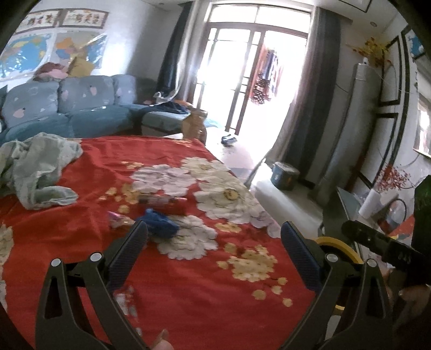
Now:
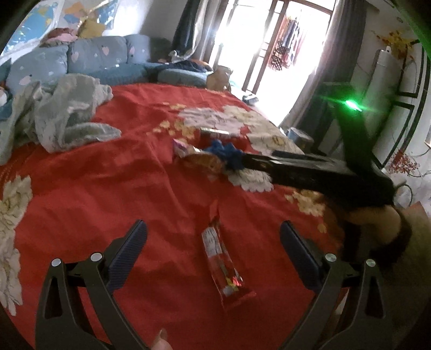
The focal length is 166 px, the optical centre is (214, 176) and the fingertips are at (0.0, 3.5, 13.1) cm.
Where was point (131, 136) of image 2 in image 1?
[83, 202]
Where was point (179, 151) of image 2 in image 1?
[113, 222]
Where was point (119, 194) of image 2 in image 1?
[67, 255]
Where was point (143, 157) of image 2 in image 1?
[86, 226]
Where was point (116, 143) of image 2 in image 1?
[69, 210]
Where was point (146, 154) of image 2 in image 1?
[88, 224]
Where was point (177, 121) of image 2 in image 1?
[124, 185]
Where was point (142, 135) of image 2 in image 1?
[92, 201]
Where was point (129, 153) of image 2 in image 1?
[78, 220]
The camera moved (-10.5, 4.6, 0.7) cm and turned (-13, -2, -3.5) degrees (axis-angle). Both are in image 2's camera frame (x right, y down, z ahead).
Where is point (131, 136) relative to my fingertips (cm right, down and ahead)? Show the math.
Same point in image 1: (83, 202)
Lens distortion: too large to triangulate
Depth ≈ 24.2 cm
Right of the camera ≈ -13.7 cm
Down from the camera ≈ -6.6 cm
Offset = (right, down, depth) - fingertips = (-13.7, -6.6, 24.2) - (0.0, 3.5, 13.1) = (-13.7, -10.1, 11.1) cm
Between the fingers? no
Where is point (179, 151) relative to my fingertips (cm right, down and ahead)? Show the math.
Same point in image 1: (113, 222)
Lens distortion: too large to triangulate
Depth ≈ 22.6 cm
Right of the camera = (x - centre x) · depth / focal length = (179 - 214) · 22.6 / 166 = -4.8 cm
Down from the camera = (y - centre y) · depth / focal length = (151 - 176) · 22.6 / 166 = -3.4 cm
Offset = (right, down, depth) - fingertips = (-4.8, -3.4, 22.6) - (0.0, 3.5, 13.1) = (-4.8, -6.9, 9.5) cm
Between the fingers? no
